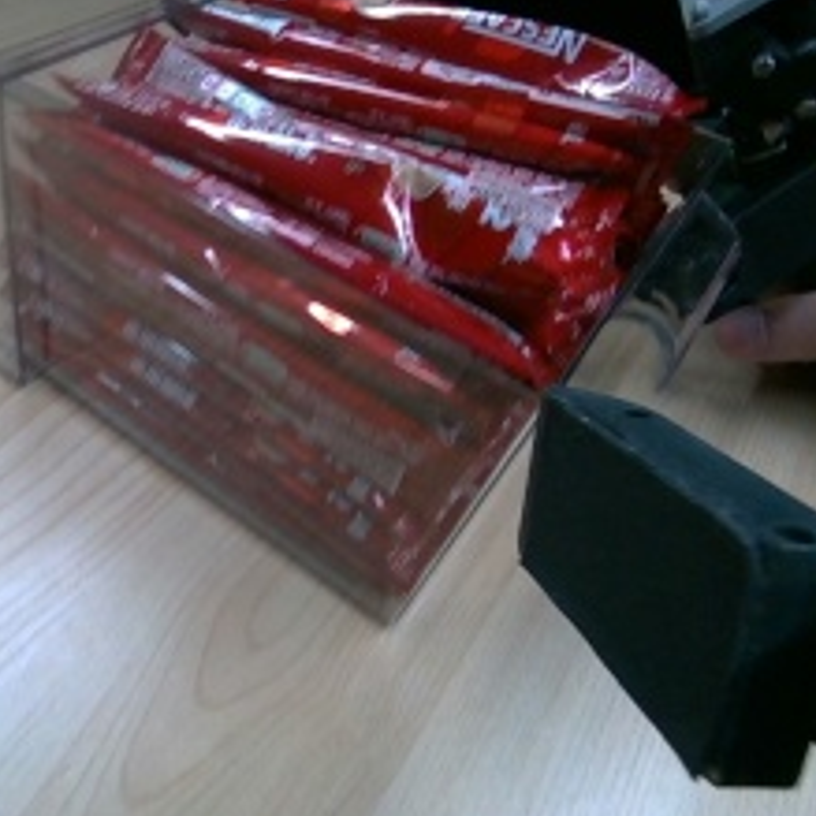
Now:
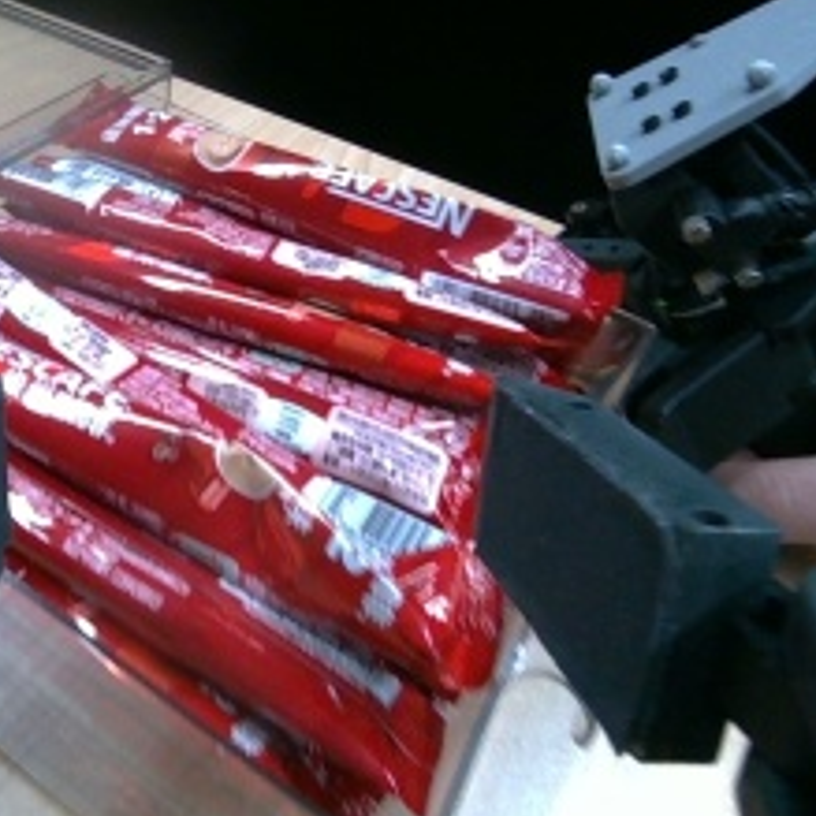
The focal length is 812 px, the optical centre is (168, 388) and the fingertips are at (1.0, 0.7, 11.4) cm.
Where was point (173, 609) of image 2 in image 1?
[358, 270]
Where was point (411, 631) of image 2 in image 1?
[543, 261]
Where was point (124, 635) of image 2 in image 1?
[318, 292]
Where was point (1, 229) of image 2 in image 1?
[203, 48]
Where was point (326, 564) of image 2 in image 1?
[477, 231]
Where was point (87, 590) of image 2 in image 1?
[292, 262]
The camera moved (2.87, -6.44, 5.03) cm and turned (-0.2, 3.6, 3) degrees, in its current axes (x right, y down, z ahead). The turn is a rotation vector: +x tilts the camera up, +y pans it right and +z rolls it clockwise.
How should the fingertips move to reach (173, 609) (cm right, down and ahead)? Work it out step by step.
Match in image 1: (358, 270)
Lens distortion: small
Without the rotation = (358, 270) rotated by (0.2, -3.6, -3) degrees = (299, 260)
Shift in y = 260 - 609 = -349 px
Pixels from centre = 260 - 388 = -128 px
Depth = (focal length × move down - pixels from centre × move ahead) / shift = (812 × (-6.44) - (-128) × 5.03) / (-349) = (-5229.28 - (-643.84)) / (-349) = -4585.44 / (-349) = 13.1 cm
Right of the camera = (x - centre x) × depth / focal length = (173 - 168) × 13.1 / 812 = 0.1 cm
Down from the camera = (y - centre y) × depth / focal length = (609 - 388) × 13.1 / 812 = 3.6 cm
Offset = (right, down, depth) - fingertips = (0.1, 3.6, 13.1) - (1.0, 0.7, 11.4) = (-0.9, 2.9, 1.7) cm
Would the fingertips close on that exact spot? no
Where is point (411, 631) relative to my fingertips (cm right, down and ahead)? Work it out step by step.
Match in image 1: (543, 261)
Lens distortion: small
Without the rotation = (543, 261) rotated by (0.2, -3.6, -3) degrees = (476, 244)
Shift in y = 244 - 631 = -387 px
Pixels from centre = 244 - 388 = -144 px
Depth = (focal length × move down - pixels from centre × move ahead) / shift = (812 × (-6.44) - (-144) × 5.03) / (-387) = (-5229.28 - (-724.32)) / (-387) = -4504.96 / (-387) = 11.6 cm
Right of the camera = (x - centre x) × depth / focal length = (411 - 168) × 11.6 / 812 = 3.5 cm
Down from the camera = (y - centre y) × depth / focal length = (631 - 388) × 11.6 / 812 = 3.5 cm
Offset = (right, down, depth) - fingertips = (3.5, 3.5, 11.6) - (1.0, 0.7, 11.4) = (2.5, 2.8, 0.2) cm
Would the fingertips close on that exact spot? no
